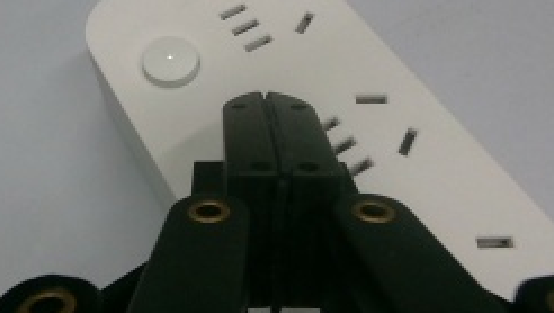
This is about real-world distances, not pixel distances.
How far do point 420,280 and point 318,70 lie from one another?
7.4cm

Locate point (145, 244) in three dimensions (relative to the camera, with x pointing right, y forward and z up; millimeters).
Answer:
(-37, 133, -24)

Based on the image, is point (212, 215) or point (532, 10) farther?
point (532, 10)

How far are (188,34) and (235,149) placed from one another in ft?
0.179

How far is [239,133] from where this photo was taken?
92 mm

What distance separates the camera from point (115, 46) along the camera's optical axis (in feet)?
0.412

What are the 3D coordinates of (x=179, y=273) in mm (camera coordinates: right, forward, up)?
(-13, 61, -15)

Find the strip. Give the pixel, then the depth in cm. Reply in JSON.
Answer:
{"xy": [429, 161], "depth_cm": 11.7}

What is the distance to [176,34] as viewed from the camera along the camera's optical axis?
0.421 ft

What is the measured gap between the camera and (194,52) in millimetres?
124

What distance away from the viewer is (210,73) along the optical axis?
0.124 metres

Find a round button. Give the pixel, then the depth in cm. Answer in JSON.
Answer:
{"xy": [170, 61], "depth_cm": 12.2}

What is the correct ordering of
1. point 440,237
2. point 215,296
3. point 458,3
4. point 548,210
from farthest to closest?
point 458,3, point 548,210, point 440,237, point 215,296

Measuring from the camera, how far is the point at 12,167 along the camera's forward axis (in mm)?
140

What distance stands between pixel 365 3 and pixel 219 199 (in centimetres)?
12.7

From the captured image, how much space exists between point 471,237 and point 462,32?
0.093 metres

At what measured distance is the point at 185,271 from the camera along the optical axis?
0.204ft

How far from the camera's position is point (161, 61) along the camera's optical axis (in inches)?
4.80

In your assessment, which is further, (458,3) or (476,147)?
(458,3)
